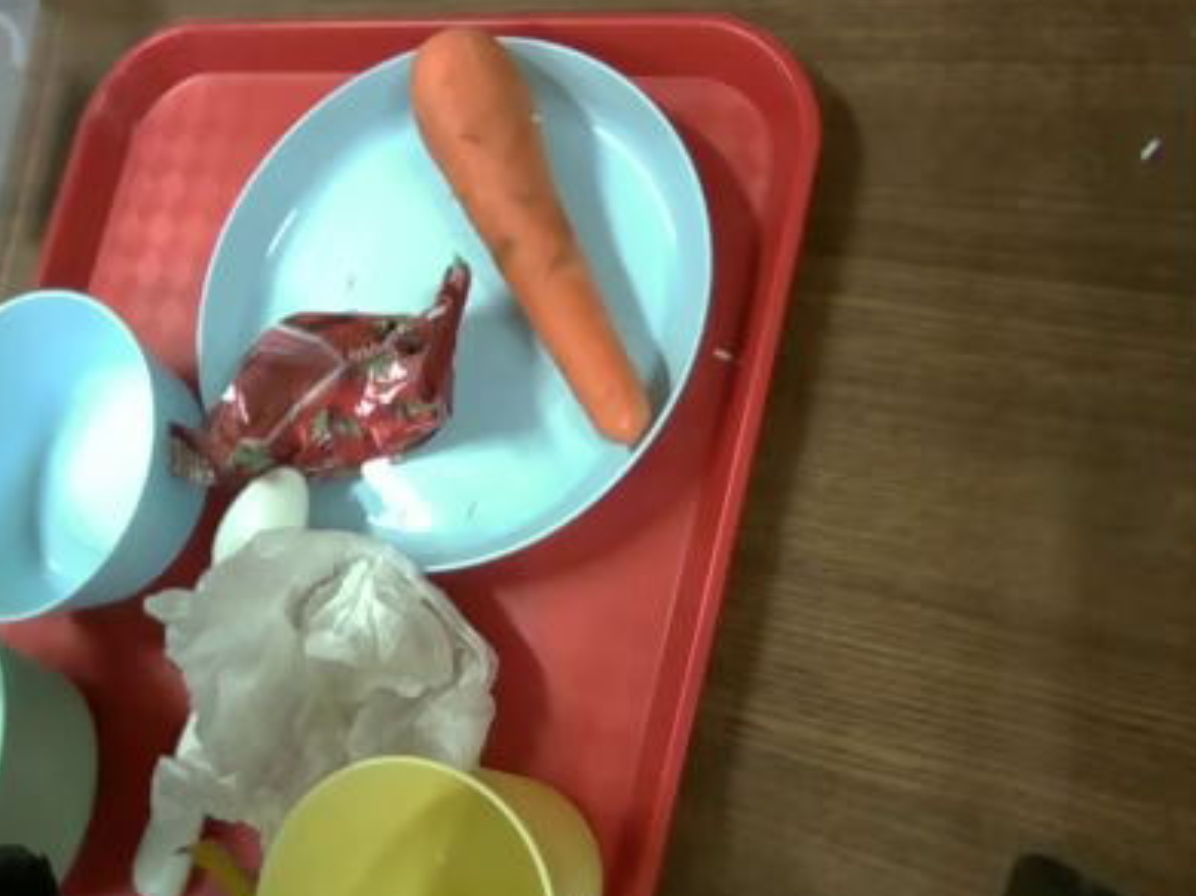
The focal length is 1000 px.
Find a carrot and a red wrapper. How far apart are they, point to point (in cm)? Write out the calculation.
Carrot: at (530, 215), depth ≈ 30.8 cm
Red wrapper: at (328, 402), depth ≈ 32.0 cm
Offset in the image plane ≈ 8.6 cm
Depth offset = 32.0 - 30.8 = 1.2 cm
Total distance = √(offset in the image plane² + depth offset²) = √(8.6² + 1.2²) = 8.7 cm
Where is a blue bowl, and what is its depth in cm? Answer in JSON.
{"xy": [53, 448], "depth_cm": 39.0}
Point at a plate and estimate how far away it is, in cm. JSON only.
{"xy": [328, 249], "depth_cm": 36.5}
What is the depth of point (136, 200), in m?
0.41
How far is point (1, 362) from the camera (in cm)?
36.5
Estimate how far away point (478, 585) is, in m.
0.33
